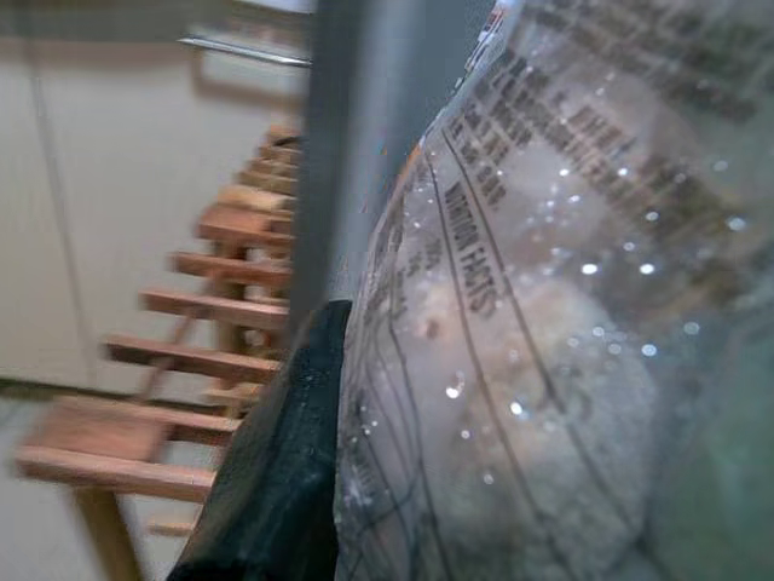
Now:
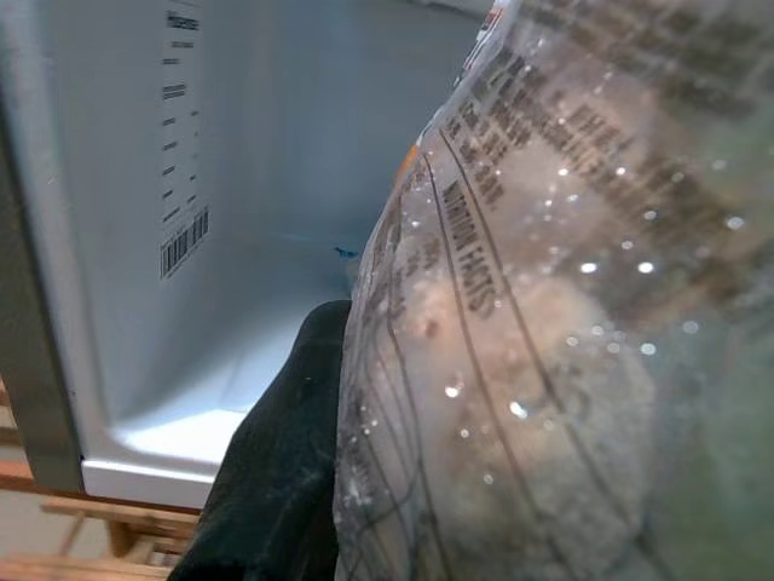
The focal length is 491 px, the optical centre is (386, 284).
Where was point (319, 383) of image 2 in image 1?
on the gripper
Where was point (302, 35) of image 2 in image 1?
out of view
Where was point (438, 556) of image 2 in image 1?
moved
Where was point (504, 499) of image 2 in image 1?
moved
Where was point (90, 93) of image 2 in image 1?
out of view
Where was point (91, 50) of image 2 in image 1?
out of view
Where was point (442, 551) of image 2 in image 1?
moved
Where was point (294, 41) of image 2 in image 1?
out of view
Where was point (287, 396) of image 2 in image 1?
on the gripper
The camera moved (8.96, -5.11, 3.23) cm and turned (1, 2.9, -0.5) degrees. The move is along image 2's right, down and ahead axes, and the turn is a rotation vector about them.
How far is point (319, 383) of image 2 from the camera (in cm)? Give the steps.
Match in image 1: it moves with the camera, so can't triangulate
Depth by eye ~ 6.8 cm
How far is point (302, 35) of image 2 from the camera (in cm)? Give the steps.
Match in image 1: out of view, so can't triangulate
Depth by eye ~ 30.3 cm
